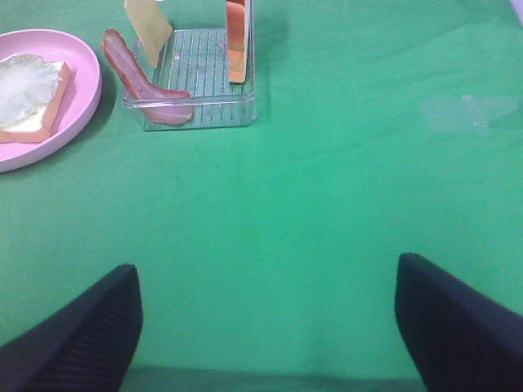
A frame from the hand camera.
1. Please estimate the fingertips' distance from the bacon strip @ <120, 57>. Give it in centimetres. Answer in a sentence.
The gap from the gripper tips to the bacon strip @ <120, 57> is around 33.5 cm.
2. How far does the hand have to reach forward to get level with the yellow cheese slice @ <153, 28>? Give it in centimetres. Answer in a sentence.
Measured along the approach axis, the fingertips are short of the yellow cheese slice @ <153, 28> by 41.2 cm.
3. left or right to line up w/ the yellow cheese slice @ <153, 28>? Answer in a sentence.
To reach the yellow cheese slice @ <153, 28>, the hand has to go left.
